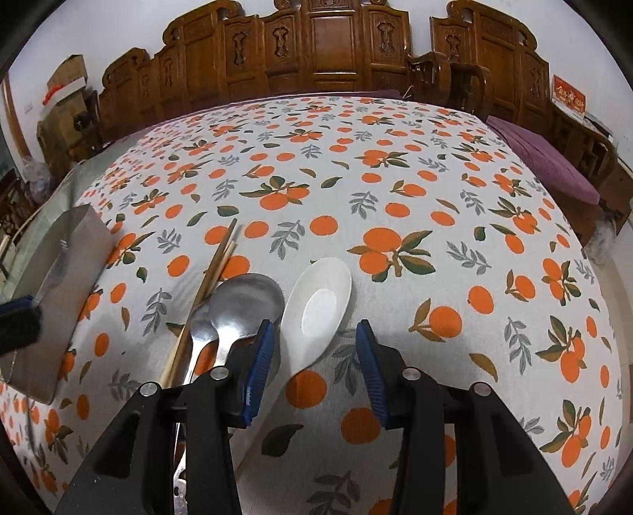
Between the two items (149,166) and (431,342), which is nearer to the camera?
(431,342)

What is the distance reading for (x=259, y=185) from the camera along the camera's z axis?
226mm

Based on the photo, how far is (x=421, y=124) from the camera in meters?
0.319

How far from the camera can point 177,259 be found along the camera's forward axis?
0.575 ft

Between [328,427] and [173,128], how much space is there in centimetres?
65.5

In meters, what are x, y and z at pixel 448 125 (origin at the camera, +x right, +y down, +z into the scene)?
(0.232, -0.247, 0.324)

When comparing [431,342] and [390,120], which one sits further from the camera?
[390,120]

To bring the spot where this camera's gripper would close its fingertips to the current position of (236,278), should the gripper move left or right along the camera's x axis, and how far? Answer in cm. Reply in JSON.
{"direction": "left", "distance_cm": 5.2}

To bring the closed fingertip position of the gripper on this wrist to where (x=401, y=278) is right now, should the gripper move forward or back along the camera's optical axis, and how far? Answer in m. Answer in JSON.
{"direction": "forward", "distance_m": 0.019}

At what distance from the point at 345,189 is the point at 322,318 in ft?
0.419

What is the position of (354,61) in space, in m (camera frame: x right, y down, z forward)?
(0.174, -0.911, 0.784)

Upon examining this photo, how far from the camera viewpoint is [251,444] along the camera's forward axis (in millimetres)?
95

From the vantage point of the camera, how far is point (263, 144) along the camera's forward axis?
0.292 m

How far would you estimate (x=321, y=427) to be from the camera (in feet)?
0.327

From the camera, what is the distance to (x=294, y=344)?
0.126 m

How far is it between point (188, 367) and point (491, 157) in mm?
411

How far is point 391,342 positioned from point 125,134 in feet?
6.493

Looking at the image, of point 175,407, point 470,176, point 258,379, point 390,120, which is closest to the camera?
point 175,407

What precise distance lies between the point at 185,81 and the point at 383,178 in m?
1.417

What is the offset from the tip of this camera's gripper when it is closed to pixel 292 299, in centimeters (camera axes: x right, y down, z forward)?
(-1.4, -1.8, 0.9)

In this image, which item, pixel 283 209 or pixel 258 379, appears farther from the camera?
pixel 283 209

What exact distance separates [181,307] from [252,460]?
10.8 centimetres

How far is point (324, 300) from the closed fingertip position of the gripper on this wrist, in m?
0.020

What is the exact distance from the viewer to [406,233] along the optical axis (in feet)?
0.563

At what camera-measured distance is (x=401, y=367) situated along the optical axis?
0.082 m

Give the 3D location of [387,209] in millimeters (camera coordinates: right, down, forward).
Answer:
(59, -47, 188)

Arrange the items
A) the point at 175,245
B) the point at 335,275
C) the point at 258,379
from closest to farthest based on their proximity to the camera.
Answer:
the point at 258,379
the point at 335,275
the point at 175,245
